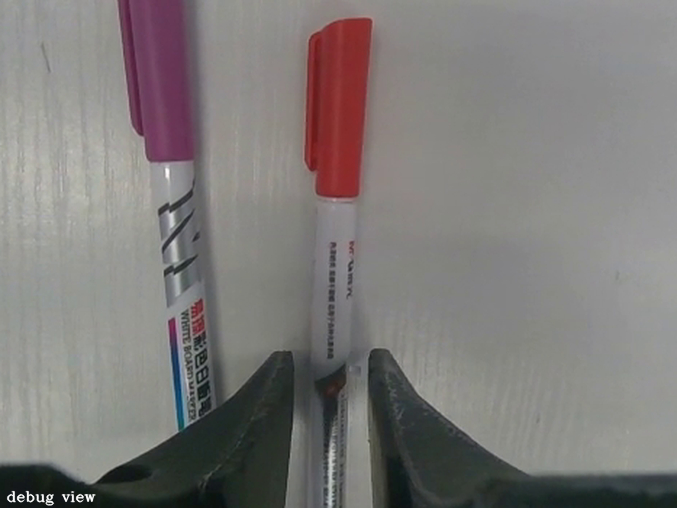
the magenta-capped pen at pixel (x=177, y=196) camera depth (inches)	5
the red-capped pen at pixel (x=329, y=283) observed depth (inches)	6
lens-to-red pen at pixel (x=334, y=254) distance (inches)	6
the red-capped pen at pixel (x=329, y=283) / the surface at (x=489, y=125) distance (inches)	2
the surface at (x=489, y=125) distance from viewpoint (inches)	6
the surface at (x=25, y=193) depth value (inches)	5
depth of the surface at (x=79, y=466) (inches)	6
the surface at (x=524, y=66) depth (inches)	6
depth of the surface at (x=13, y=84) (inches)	5
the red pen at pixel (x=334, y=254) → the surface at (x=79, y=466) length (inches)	3
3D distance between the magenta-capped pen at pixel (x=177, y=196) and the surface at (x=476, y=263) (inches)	3
